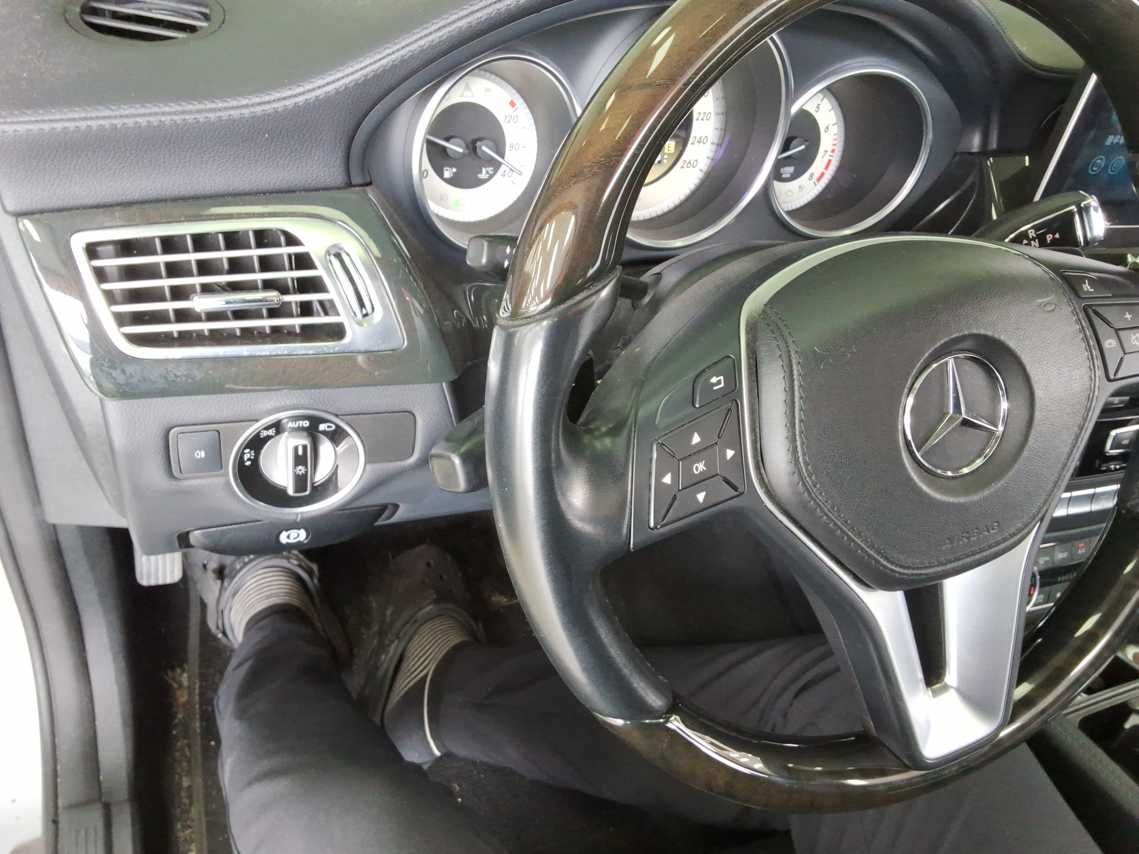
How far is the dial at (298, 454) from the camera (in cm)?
50.9
